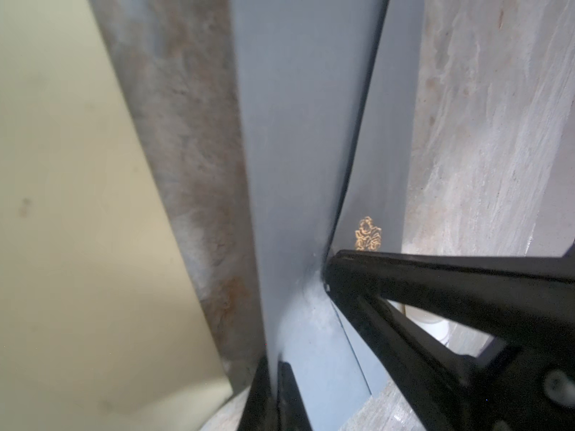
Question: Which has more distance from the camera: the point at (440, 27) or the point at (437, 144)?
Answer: the point at (437, 144)

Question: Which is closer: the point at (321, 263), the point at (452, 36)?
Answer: the point at (321, 263)

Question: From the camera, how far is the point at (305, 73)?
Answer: 3.0 inches

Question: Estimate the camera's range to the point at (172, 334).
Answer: 2.5 inches

